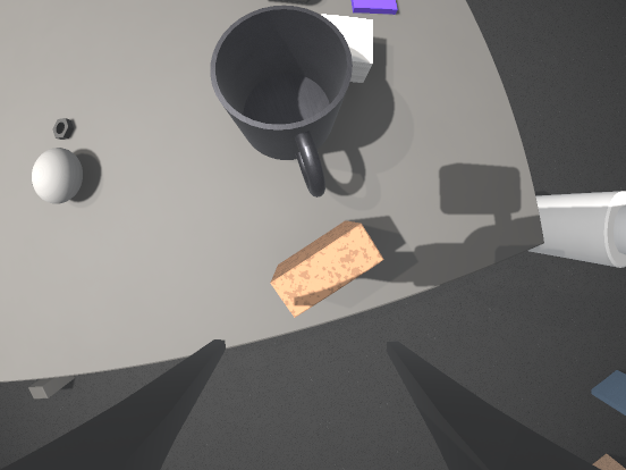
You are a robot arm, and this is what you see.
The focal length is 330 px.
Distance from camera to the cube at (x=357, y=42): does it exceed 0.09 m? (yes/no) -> yes
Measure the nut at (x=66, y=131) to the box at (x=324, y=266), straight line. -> It comes to 0.274 m.
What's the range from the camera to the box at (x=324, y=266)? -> I'd say 0.201 m.
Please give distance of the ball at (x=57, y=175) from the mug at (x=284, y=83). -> ~0.209 m
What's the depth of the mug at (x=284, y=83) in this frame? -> 0.260 m, roughly.
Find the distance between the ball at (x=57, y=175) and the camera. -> Around 0.217 m.
